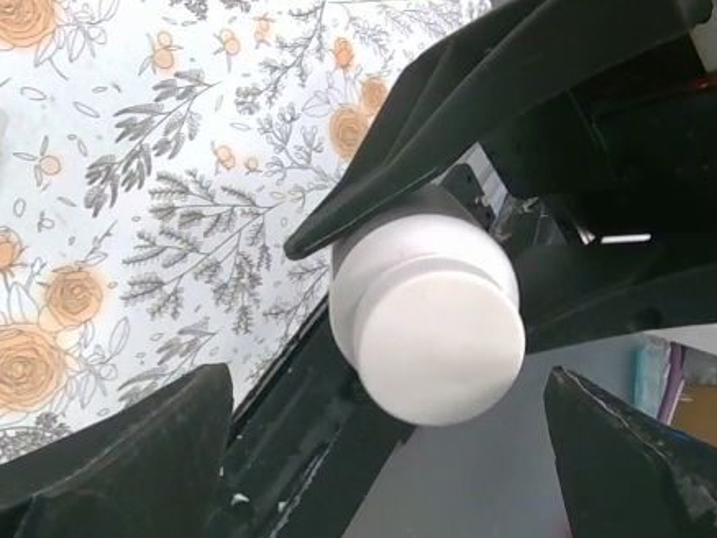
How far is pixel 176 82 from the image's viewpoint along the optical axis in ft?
1.209

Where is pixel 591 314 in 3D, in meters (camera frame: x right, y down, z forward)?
(0.065, 0.013, 0.177)

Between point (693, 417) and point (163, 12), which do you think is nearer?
point (163, 12)

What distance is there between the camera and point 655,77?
160 millimetres

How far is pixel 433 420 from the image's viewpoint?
15.0 cm

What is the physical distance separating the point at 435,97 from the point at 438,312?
0.073 meters

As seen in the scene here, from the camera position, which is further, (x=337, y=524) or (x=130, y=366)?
(x=337, y=524)

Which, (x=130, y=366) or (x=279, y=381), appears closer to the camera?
(x=130, y=366)

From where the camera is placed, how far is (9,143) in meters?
0.308

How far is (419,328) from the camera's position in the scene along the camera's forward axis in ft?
0.468

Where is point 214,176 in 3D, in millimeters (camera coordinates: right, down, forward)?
(-84, -54, 383)

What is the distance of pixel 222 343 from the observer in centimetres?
38.2

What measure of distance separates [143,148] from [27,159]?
0.059 m

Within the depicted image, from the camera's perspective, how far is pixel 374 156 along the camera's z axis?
0.196m

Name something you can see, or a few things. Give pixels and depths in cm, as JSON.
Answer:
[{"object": "white screw cap", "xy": [432, 323], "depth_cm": 14.2}]

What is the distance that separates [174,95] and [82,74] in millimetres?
50

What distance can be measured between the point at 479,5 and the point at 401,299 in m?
0.507

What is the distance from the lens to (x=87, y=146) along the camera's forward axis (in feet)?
1.093
